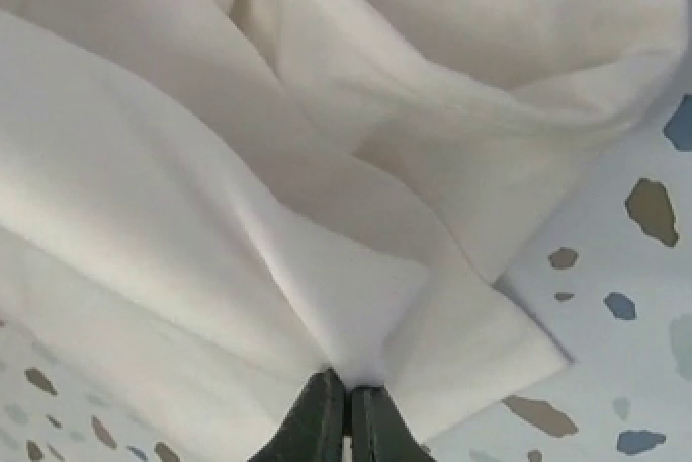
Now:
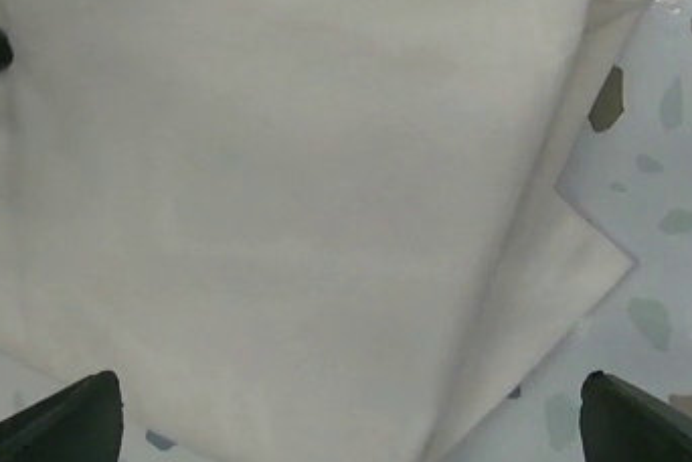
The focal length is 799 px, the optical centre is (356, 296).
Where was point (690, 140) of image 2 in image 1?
out of view
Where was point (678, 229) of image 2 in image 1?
out of view
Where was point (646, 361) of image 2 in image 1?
out of view
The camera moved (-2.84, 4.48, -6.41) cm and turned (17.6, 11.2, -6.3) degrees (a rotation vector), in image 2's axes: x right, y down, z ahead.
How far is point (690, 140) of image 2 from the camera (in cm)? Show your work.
In image 1: out of view, so can't triangulate
Depth: about 24.3 cm
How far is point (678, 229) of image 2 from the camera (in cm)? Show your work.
In image 1: out of view, so can't triangulate
Depth: about 25.0 cm
